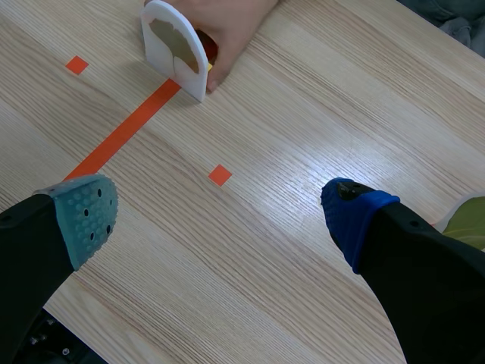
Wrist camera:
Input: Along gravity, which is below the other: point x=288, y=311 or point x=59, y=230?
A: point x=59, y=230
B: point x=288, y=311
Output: B
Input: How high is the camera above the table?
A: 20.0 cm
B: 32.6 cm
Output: B
